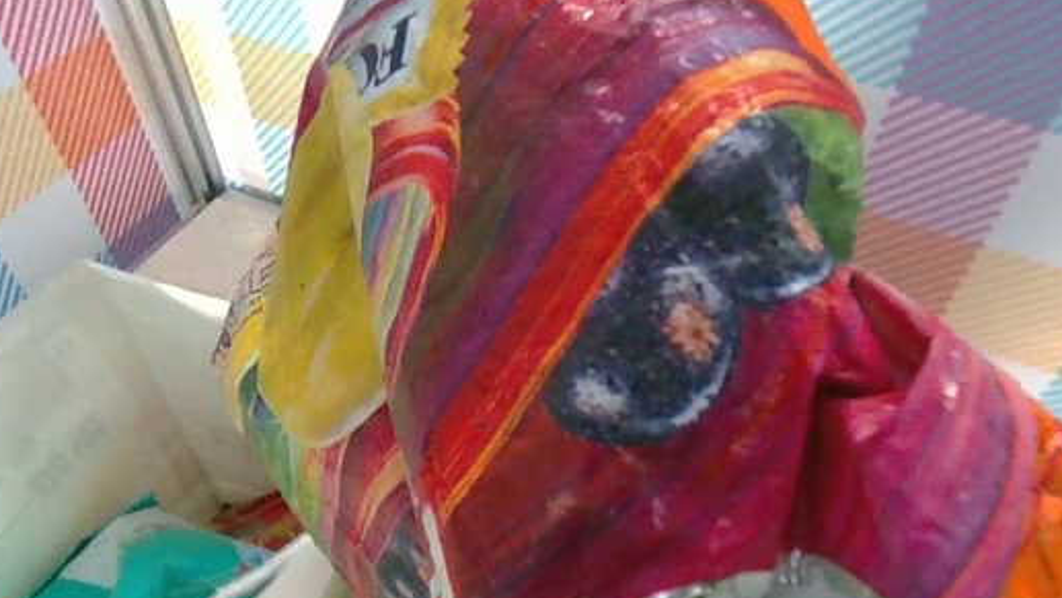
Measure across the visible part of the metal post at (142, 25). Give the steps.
Actual size ~ 5.1 cm
Edges: (111, 38), (167, 16)
Size in pixels = sqrt((167 - 111)**2 + (38 - 16)**2) = 60 px
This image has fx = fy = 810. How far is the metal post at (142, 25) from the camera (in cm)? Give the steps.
Depth = focal length * actual size / size in pixels = 810 * 5.1 / 60 = 68.8 cm
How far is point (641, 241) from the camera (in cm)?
6.2
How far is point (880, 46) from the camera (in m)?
0.47
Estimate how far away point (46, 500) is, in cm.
36.2
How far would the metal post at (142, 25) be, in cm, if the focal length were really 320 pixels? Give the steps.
Depth = focal length * actual size / size in pixels = 320 * 5.1 / 60 = 27.2 cm
